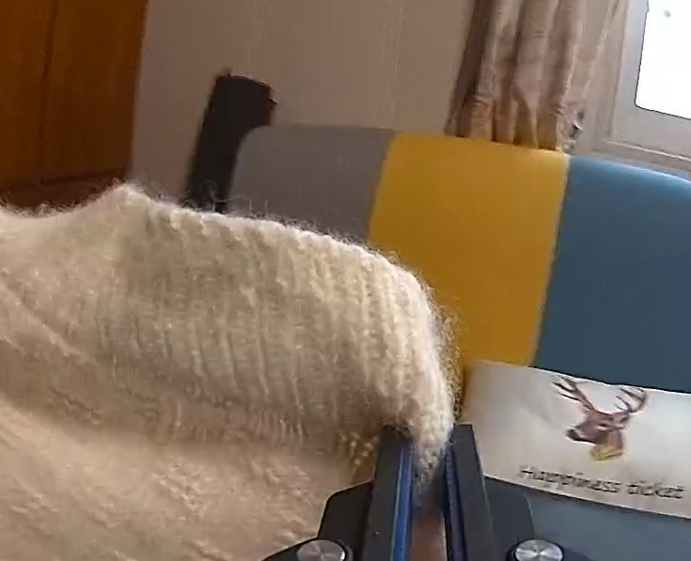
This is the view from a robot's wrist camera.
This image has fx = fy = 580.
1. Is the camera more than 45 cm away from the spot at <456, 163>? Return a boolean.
True
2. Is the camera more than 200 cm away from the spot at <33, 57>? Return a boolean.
False
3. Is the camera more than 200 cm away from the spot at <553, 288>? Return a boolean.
False
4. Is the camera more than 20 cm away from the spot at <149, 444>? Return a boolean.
False
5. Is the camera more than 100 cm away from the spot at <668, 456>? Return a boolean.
False
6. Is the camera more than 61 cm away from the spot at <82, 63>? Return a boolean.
True
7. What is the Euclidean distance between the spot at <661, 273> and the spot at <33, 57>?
The distance is about 149.3 cm.
